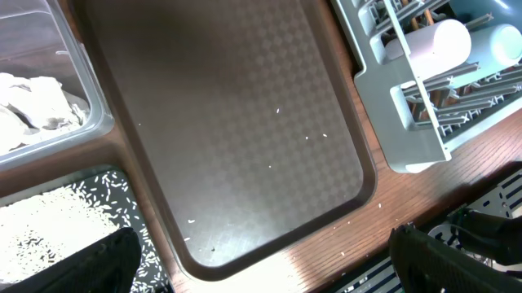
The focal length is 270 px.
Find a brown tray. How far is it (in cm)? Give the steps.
Pixel: (218, 72)
Opposite edges: (132, 145), (337, 63)
Span in the image = sqrt((337 - 132)^2 + (145 - 63)^2) = 221 px
True span: about 29.9 cm
Depth = focal length * true span / span in the image = 270 * 29.9 / 221 = 36.5 cm
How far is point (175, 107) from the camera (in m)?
0.331
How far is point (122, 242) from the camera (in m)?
0.085
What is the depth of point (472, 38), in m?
0.361
